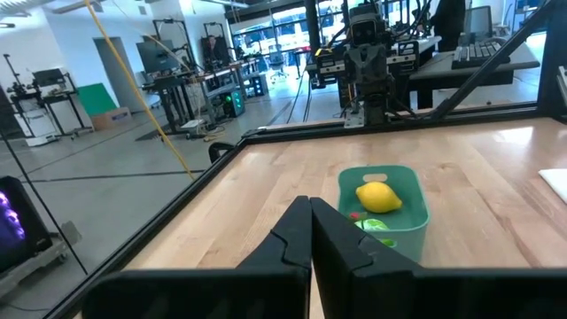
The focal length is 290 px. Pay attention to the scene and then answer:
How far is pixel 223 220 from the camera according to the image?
1.543 ft

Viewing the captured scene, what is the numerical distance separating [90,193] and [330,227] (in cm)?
337.8

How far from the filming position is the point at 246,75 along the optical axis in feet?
15.928

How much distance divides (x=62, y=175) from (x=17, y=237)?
2.194 meters

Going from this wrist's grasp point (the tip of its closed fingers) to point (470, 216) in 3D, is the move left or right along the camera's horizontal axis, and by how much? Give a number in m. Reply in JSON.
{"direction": "right", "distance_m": 0.230}

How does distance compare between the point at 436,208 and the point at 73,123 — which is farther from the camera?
the point at 73,123

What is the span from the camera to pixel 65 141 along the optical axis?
209.56 inches

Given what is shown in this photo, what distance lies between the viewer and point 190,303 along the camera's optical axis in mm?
37

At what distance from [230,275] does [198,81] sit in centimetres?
414.4

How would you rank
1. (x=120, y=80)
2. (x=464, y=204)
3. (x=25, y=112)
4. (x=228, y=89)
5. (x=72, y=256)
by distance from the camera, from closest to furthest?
(x=464, y=204), (x=72, y=256), (x=228, y=89), (x=25, y=112), (x=120, y=80)

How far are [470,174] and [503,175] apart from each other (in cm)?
4.4

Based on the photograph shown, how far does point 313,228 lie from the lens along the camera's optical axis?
0.285ft

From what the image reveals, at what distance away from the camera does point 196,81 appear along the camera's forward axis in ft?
12.642

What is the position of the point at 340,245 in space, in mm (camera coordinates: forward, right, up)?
(70, 13, -20)

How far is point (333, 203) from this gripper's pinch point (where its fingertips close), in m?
0.360

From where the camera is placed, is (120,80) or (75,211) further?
(120,80)

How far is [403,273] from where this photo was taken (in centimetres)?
4.2

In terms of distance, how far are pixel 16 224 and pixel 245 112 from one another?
3085mm

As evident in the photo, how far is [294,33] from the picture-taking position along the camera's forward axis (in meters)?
4.553

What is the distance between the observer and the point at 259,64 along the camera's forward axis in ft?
15.820

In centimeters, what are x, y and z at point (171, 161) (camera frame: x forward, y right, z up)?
(329.0, -131.4, 0.6)

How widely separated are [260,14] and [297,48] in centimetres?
78.6

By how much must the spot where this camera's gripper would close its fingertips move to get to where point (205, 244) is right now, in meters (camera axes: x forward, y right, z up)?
(0.309, -0.128, -0.101)

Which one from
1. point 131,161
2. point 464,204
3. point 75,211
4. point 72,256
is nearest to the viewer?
point 464,204

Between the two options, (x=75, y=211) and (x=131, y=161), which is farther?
(x=131, y=161)

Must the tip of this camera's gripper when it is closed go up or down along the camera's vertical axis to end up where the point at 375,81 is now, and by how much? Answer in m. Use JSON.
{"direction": "up", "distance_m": 0.209}

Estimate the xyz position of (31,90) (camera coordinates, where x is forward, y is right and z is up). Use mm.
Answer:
(4729, -4237, 1190)
